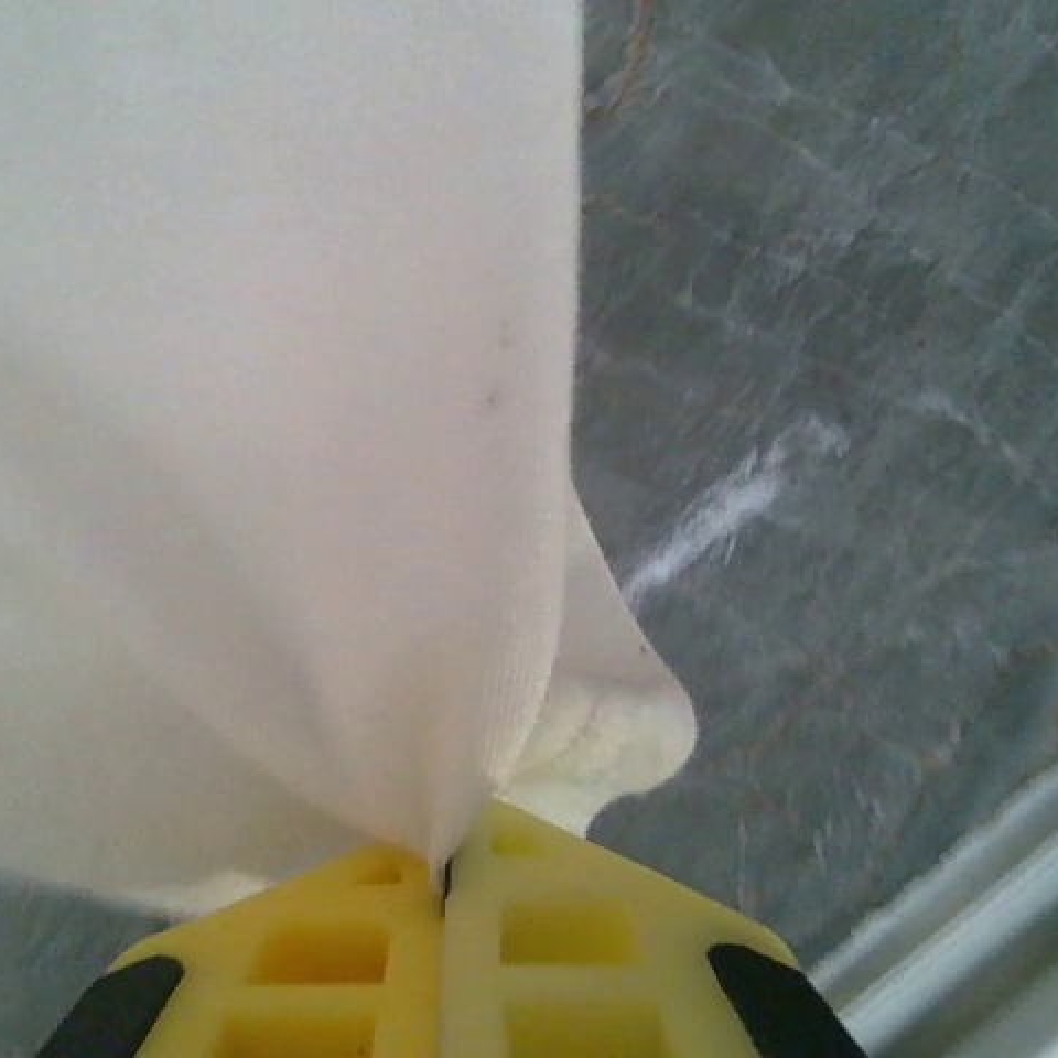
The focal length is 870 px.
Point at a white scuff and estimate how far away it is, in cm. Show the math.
Pixel: (741, 497)
Edge pixels: (625, 590), (833, 423)
Span in the image = √((833 - 625)² + (590 - 423)²) = 267 px
Physical span ≈ 3.4 cm
Distance from the camera = focal length × physical span / span in the image = 870 × 3.4 / 267 = 11.1 cm
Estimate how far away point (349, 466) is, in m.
0.102
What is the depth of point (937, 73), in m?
0.104
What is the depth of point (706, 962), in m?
0.060
